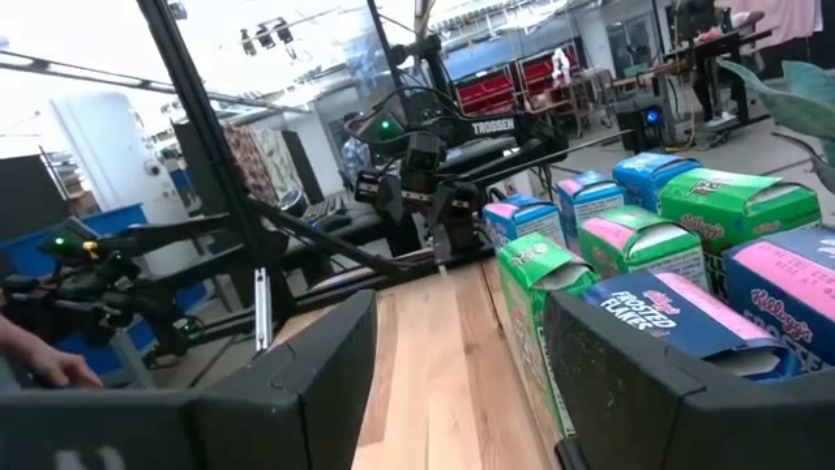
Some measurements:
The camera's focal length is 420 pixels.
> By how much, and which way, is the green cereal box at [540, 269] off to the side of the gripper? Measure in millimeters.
right by 47 millimetres
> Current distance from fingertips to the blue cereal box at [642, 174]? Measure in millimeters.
279 millimetres
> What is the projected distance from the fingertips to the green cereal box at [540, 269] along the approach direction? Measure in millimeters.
90 millimetres
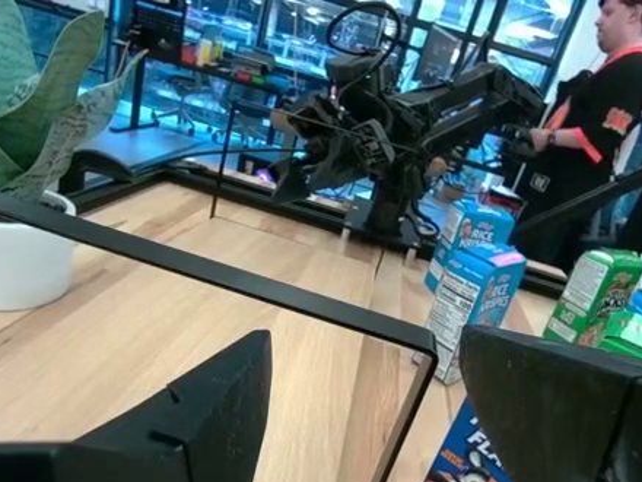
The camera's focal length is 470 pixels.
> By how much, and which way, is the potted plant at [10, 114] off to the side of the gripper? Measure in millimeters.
left by 213 millimetres
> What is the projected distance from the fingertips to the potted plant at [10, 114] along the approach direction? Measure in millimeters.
223 millimetres
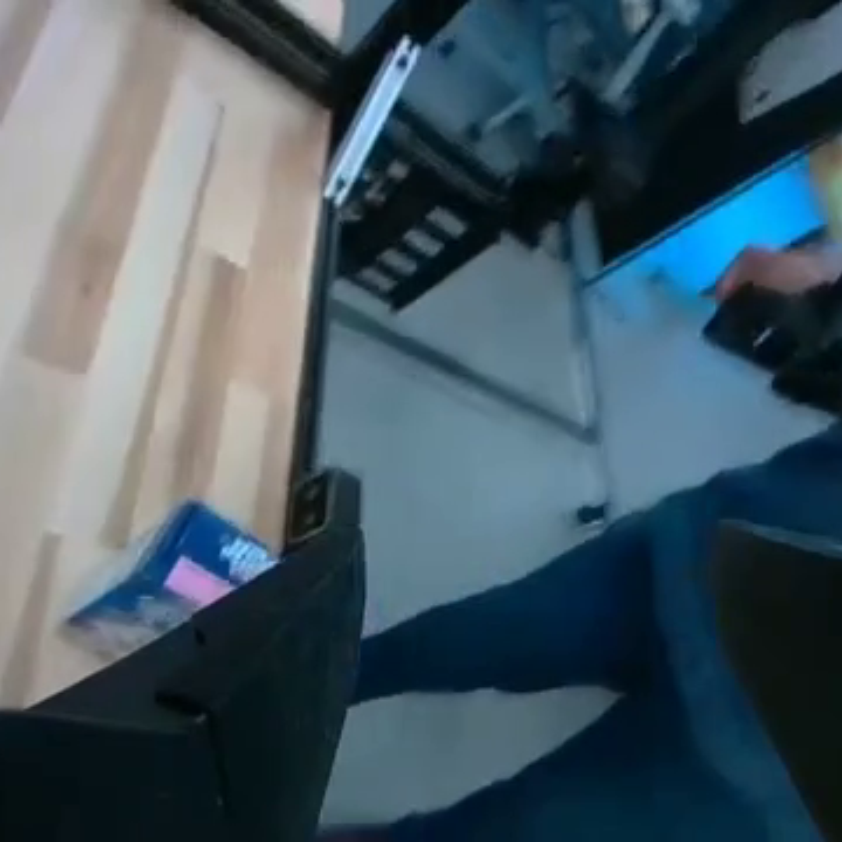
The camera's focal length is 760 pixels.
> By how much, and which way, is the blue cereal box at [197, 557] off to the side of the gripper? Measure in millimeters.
left by 122 millimetres
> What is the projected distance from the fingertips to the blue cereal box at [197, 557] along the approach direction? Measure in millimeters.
186 millimetres
